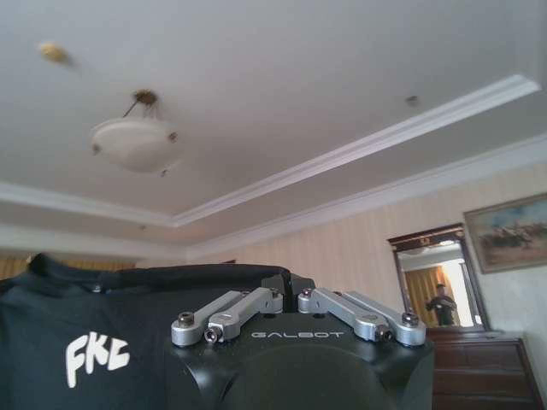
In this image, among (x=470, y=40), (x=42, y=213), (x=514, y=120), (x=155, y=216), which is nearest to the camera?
(x=470, y=40)

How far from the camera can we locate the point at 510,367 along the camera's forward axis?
2.451 meters

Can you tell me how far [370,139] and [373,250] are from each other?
1.388 metres

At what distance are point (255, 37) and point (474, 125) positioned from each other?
1.916 meters

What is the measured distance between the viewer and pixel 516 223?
9.661ft

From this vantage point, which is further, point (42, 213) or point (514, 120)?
point (42, 213)

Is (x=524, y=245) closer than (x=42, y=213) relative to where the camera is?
Yes

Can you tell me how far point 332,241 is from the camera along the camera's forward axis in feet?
13.269

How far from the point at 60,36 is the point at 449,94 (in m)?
2.453

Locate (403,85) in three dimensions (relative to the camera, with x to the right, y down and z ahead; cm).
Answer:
(91.0, -82.1, 225.8)

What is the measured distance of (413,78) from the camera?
2189 millimetres

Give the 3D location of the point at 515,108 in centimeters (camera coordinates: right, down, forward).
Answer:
(182.3, -72.5, 245.7)

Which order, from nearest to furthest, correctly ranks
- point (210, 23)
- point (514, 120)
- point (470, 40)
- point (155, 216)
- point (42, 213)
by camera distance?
point (210, 23), point (470, 40), point (514, 120), point (42, 213), point (155, 216)

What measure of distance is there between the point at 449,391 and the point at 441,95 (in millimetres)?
2310

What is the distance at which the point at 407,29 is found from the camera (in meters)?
1.798

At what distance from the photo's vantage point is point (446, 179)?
132.84 inches

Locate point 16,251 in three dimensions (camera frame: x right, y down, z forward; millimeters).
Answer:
(-2959, 527, 3882)

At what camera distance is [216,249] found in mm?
5219

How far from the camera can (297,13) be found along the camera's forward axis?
5.371ft

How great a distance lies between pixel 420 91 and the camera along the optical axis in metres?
2.343

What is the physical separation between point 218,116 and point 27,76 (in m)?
1.114

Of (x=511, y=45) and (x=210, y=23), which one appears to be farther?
(x=511, y=45)

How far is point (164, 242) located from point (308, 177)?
280.3 centimetres
